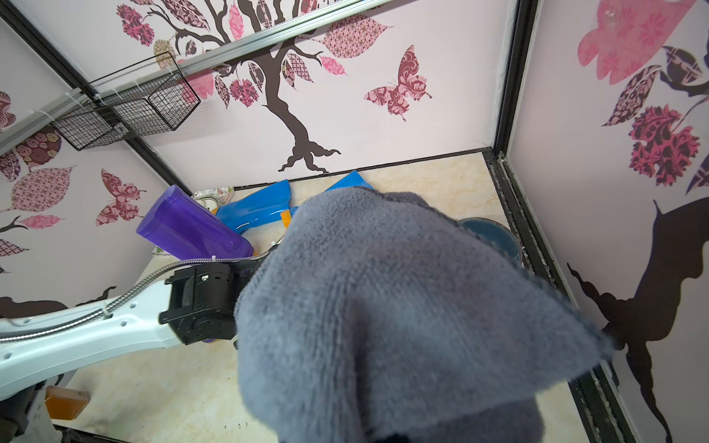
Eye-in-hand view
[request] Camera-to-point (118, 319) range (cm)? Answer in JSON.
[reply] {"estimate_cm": 27.0}
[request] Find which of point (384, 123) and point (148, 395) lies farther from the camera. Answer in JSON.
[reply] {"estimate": "point (384, 123)"}
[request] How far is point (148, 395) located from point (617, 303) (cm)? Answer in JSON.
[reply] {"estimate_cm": 92.2}
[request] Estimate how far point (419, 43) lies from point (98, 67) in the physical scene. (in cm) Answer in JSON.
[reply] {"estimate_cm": 90.9}
